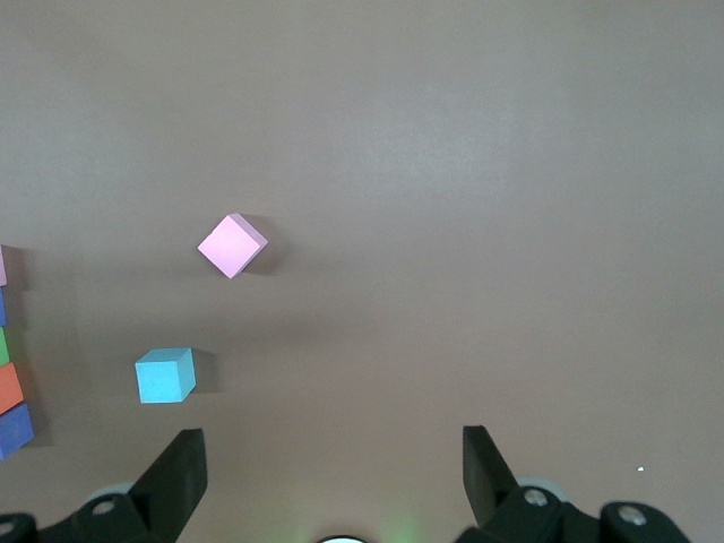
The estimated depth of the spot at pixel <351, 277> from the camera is 64.5 centimeters.
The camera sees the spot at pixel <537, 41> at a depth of 59.1 centimeters.
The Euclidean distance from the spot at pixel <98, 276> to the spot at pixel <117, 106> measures 24.3 centimeters.
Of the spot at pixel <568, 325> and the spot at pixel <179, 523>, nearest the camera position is the spot at pixel <179, 523>.
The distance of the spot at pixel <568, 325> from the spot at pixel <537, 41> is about 40.8 centimeters.
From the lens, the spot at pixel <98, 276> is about 63.9 centimeters away.
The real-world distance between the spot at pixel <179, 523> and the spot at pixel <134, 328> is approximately 60.4 centimeters.
